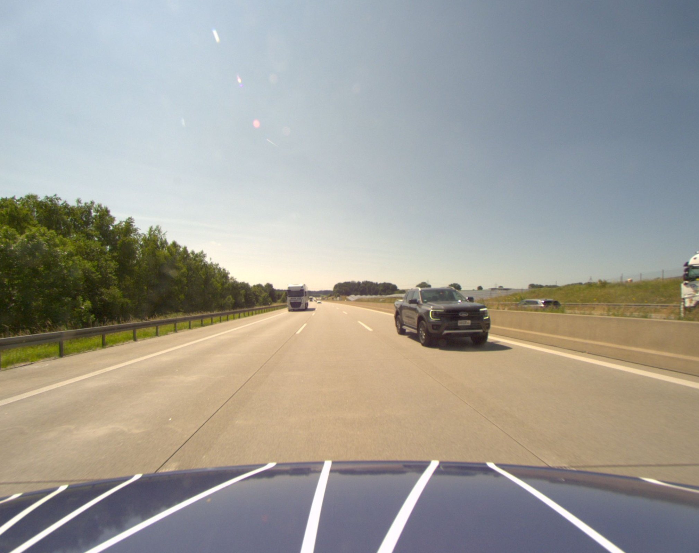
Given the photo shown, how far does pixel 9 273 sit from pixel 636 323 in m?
25.8

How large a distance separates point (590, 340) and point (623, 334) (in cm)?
85

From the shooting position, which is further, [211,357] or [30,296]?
[30,296]

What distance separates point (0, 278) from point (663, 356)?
956 inches

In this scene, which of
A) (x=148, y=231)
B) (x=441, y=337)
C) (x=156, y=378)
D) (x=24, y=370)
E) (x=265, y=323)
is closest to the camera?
(x=156, y=378)

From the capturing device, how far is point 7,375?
24.3ft

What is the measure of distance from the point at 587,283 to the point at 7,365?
53.6 metres

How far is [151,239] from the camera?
43048 mm

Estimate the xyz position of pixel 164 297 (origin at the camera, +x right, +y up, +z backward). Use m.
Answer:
(-25.68, -2.93, -41.79)

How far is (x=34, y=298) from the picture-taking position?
1461 cm

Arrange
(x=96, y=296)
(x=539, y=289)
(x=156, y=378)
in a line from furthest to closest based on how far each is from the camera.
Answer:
1. (x=539, y=289)
2. (x=96, y=296)
3. (x=156, y=378)

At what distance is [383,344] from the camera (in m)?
11.0

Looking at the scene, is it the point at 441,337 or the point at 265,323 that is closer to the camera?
the point at 441,337

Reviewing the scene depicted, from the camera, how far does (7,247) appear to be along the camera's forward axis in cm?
1508

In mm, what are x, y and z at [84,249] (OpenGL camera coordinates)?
(-22350, 2251, -25345)

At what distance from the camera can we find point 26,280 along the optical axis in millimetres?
14621

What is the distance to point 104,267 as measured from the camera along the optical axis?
27894 mm

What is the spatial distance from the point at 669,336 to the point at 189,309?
55.4m

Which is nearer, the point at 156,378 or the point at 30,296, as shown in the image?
the point at 156,378

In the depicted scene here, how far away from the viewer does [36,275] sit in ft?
55.3

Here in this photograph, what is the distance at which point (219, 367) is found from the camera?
7817 millimetres

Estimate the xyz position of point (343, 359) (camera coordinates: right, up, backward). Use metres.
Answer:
(-0.21, -2.29, -8.50)

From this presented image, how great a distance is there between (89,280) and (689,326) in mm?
35603
